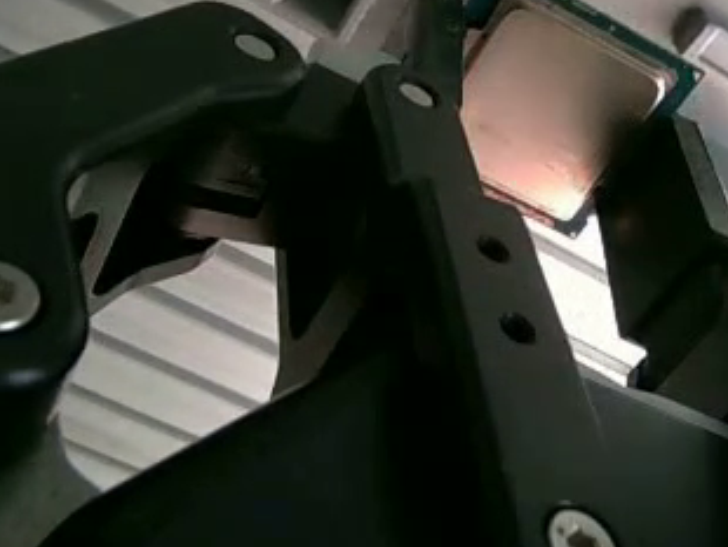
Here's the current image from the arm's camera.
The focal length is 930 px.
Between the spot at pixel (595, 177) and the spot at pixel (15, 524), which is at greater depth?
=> The spot at pixel (595, 177)
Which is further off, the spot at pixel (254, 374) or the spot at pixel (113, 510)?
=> The spot at pixel (254, 374)
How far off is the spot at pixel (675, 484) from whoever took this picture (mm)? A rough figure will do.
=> 83 millimetres
